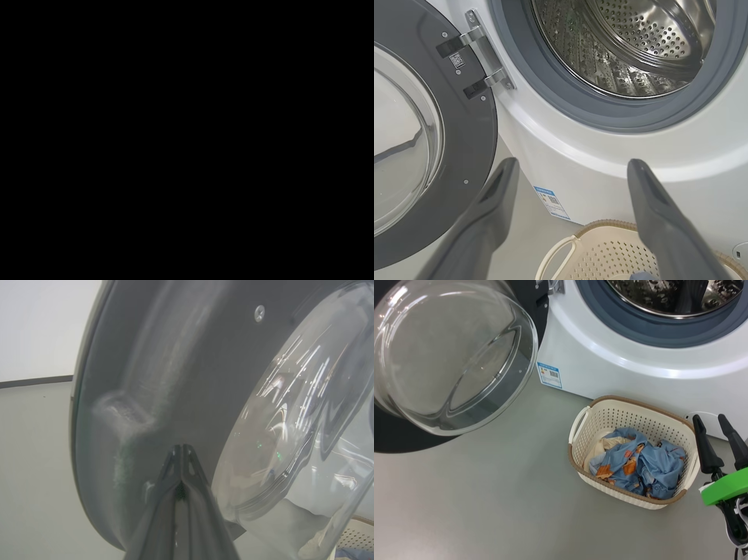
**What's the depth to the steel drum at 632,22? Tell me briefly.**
It's roughly 66.8 centimetres from the lens.

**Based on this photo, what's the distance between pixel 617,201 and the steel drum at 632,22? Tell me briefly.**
It's about 43.7 centimetres.

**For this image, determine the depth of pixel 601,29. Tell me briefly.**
It's about 71.6 centimetres away.

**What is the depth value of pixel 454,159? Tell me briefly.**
It's about 46.4 centimetres away.

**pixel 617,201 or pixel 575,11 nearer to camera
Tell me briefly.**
Going with pixel 617,201.

